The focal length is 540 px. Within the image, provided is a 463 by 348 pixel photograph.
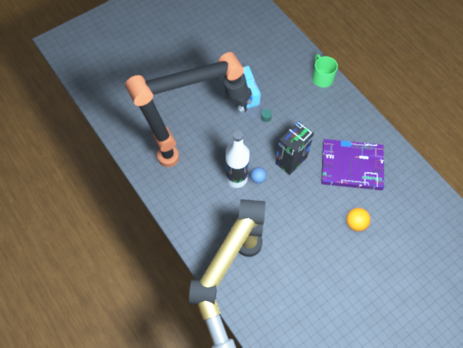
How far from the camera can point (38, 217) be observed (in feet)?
8.311

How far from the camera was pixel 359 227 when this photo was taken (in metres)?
1.758

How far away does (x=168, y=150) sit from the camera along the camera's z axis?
1814mm

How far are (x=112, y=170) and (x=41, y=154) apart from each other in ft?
1.215

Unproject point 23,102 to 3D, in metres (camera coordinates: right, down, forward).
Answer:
(-1.083, -0.371, 2.811)

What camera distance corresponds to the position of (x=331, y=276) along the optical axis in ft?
5.715

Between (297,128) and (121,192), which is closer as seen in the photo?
(297,128)

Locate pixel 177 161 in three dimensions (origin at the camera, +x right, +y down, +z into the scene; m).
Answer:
(-0.191, -0.045, 1.910)

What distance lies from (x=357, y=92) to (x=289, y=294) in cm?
82.5

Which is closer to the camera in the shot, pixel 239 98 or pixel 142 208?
pixel 239 98

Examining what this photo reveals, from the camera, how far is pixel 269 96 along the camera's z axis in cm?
204.2

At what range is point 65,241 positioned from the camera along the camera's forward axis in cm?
248.4

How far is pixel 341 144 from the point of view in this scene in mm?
1923

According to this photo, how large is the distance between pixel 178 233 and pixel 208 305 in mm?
351

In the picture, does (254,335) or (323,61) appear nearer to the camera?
(254,335)

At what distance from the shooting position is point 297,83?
2.069 metres

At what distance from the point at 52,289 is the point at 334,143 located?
1.393 meters
